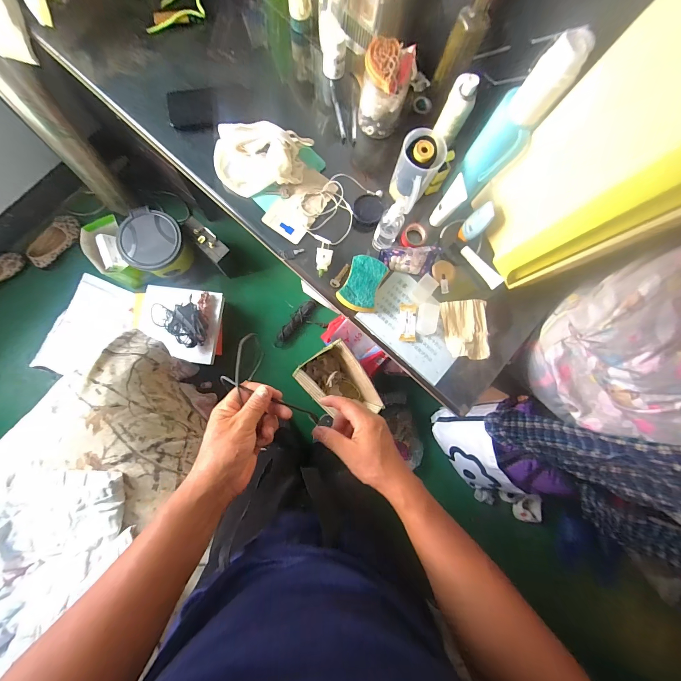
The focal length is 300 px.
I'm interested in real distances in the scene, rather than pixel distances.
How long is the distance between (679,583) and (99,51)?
2784 mm

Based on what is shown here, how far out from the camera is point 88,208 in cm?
134.1

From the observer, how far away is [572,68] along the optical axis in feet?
1.189

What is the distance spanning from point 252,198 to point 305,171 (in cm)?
12.4

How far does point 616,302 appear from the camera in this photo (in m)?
0.371

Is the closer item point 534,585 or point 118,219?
point 118,219

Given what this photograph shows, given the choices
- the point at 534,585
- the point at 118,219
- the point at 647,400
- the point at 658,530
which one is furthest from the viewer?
the point at 534,585

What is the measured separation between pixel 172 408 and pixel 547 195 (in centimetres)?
95.1

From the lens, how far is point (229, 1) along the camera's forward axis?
0.821m

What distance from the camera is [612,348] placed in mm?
377

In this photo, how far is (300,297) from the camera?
1.418 metres

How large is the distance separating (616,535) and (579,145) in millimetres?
831

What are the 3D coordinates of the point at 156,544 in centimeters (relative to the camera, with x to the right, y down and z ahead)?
(-17.9, 19.8, 29.4)

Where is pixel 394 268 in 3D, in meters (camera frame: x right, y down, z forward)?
(0.110, -0.146, 0.619)

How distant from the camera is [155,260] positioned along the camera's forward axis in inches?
45.23

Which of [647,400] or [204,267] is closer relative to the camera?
[647,400]

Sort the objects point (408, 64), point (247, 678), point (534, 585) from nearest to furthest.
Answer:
point (247, 678) → point (408, 64) → point (534, 585)

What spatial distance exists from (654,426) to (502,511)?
147.0cm

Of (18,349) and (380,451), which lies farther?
(18,349)

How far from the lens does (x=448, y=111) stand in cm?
54.7

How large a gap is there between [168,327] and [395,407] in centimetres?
98.7

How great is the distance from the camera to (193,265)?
130.3cm

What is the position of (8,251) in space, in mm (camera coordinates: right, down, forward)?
(-1362, -367, 1244)
